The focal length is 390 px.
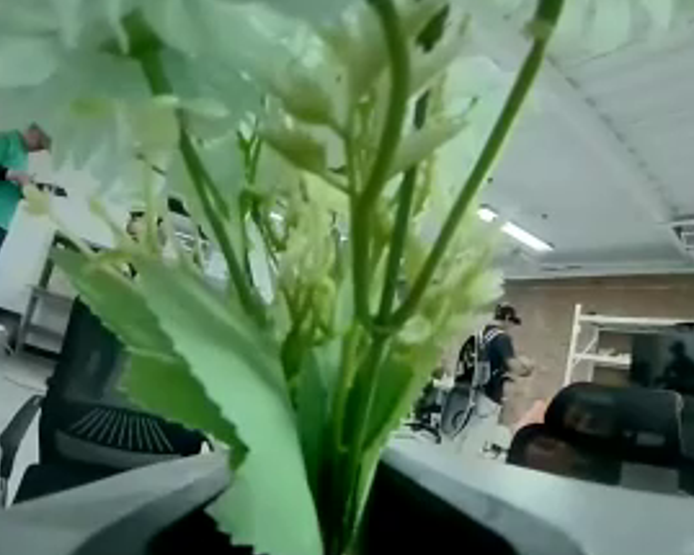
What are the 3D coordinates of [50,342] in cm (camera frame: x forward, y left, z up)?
(331.0, 302.1, -70.4)

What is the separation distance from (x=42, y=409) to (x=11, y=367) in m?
2.813

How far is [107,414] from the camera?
3.216 feet

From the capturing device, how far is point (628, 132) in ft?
8.253

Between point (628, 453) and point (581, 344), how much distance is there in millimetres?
4071

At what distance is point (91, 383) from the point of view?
3.190ft

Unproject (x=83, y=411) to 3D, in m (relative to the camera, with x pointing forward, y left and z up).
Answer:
(0.939, 0.743, -0.397)

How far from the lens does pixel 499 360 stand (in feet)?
14.395

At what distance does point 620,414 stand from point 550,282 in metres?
4.506

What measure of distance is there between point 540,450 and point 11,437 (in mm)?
1272

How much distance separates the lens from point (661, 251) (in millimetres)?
3951

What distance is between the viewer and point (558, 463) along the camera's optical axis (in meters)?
0.896

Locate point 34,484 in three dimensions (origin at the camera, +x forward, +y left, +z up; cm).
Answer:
(77.3, 80.5, -56.4)

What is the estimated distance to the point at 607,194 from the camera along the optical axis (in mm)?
3294

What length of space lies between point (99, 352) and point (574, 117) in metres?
2.797

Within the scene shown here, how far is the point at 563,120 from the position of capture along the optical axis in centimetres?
227.9

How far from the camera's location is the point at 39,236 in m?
3.258

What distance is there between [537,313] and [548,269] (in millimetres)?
598
